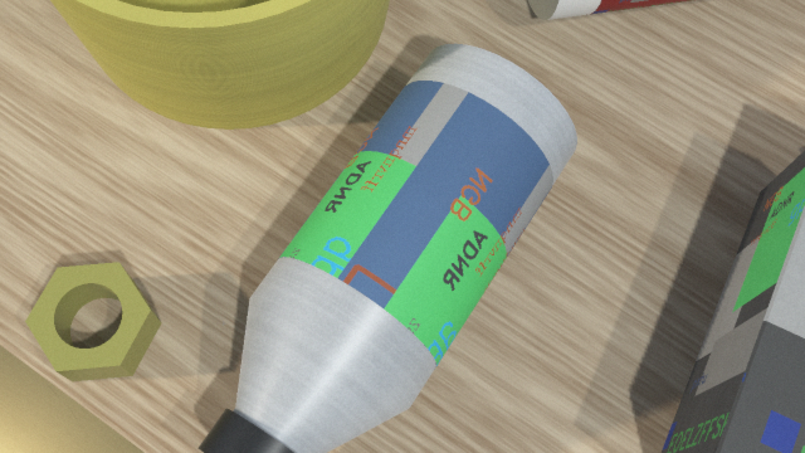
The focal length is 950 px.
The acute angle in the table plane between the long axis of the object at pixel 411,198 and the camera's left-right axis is 57 degrees.
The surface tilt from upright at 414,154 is 73 degrees.
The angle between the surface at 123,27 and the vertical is 3 degrees.
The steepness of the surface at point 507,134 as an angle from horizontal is 22 degrees.
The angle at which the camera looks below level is 70 degrees.
